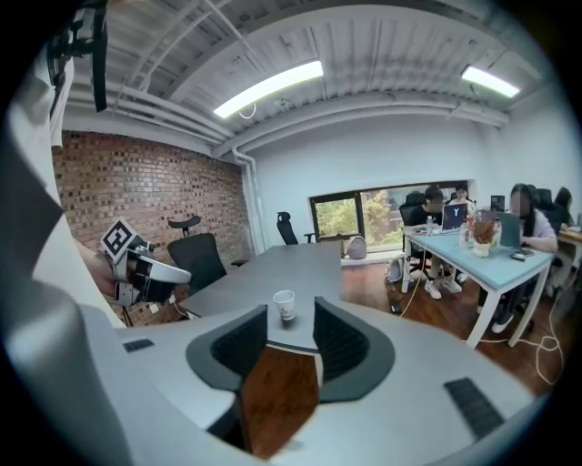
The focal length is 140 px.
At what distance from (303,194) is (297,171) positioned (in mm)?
435

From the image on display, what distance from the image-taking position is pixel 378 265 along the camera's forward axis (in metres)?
2.13

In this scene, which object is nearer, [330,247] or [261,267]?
[261,267]

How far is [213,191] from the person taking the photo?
2.06m

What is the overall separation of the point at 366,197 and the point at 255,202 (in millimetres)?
2079

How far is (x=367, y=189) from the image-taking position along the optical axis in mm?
2246

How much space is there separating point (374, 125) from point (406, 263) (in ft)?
7.72

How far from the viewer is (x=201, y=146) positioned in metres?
1.78

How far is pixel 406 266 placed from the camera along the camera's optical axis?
1221 mm

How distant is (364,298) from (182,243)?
203.3 centimetres

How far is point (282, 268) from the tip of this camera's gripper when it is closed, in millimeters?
835

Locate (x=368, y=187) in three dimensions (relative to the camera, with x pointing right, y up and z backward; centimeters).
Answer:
(134.7, 77.1, -213.7)

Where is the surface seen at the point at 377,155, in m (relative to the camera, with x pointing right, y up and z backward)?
(1.503, 1.324, -1.967)

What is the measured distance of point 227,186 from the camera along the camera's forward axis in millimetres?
2368

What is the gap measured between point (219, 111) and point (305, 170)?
1640 mm

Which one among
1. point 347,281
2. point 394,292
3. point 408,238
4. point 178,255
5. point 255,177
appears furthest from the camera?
point 255,177

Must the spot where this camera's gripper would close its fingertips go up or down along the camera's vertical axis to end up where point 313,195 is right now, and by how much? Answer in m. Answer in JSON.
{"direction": "up", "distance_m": 0.708}

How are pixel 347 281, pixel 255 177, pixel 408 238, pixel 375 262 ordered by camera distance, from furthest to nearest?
pixel 255 177 > pixel 375 262 > pixel 347 281 > pixel 408 238

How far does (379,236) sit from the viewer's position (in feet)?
7.72

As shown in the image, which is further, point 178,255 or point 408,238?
point 408,238

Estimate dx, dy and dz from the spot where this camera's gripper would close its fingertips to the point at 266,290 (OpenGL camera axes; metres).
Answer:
(-0.118, -0.251, -0.555)

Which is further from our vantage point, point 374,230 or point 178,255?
point 374,230

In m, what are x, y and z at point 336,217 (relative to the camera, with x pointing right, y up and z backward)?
(0.881, 0.276, -2.560)

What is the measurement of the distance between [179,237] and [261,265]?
1313mm

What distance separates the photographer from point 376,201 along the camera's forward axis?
224.1 cm

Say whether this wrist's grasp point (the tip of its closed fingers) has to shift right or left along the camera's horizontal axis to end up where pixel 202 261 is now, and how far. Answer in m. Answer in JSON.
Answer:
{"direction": "left", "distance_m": 0.861}

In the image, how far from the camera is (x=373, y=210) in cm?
229.9
